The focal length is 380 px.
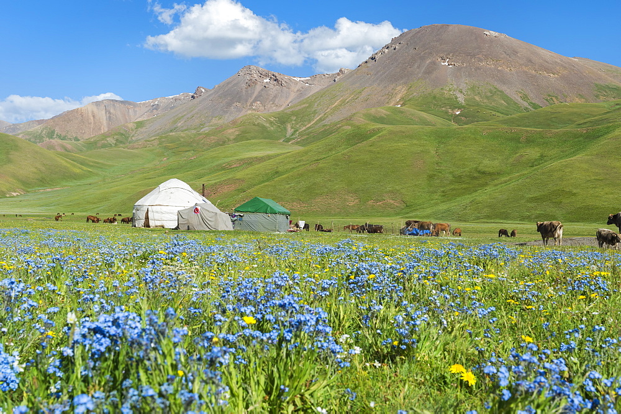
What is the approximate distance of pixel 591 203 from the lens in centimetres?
7106

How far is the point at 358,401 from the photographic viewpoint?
4.21 m

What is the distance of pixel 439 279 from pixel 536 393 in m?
6.11

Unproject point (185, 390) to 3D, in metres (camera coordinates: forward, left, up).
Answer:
(2.73, 0.89, -1.31)

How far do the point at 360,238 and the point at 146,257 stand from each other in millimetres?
22115

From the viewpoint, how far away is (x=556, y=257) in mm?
13844

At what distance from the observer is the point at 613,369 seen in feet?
15.3

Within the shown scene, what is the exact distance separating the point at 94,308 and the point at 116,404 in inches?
68.5

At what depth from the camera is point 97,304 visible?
517 centimetres

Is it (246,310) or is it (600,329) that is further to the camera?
(600,329)

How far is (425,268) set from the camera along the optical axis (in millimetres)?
10766

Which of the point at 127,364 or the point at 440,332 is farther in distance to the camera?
the point at 440,332

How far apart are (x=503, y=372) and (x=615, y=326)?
4048 mm

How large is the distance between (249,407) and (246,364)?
1.89 ft

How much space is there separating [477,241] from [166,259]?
27.5 meters

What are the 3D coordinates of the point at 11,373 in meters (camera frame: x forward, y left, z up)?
(3.24, 2.53, -1.41)

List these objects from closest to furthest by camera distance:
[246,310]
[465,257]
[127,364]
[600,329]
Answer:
[127,364] → [246,310] → [600,329] → [465,257]

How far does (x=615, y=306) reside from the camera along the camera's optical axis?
7598 mm

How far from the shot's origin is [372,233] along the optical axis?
57.6m

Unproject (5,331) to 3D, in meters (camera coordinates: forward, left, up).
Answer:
(4.66, 3.70, -1.52)

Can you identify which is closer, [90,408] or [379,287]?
[90,408]

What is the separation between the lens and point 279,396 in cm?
396

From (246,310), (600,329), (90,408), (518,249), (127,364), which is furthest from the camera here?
(518,249)
